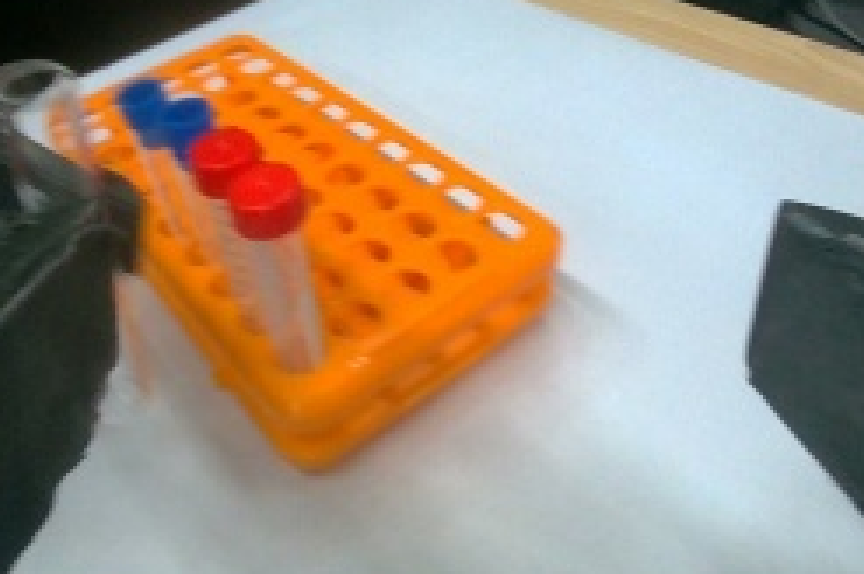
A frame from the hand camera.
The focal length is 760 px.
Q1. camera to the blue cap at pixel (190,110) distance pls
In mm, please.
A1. 228 mm

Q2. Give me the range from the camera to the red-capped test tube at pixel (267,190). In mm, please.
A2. 195 mm

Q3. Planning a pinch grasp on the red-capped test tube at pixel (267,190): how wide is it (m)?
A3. 0.017 m

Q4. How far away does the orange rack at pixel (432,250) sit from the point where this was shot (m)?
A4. 0.279 m

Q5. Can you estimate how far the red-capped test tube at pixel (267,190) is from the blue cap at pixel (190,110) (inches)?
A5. 1.9 in

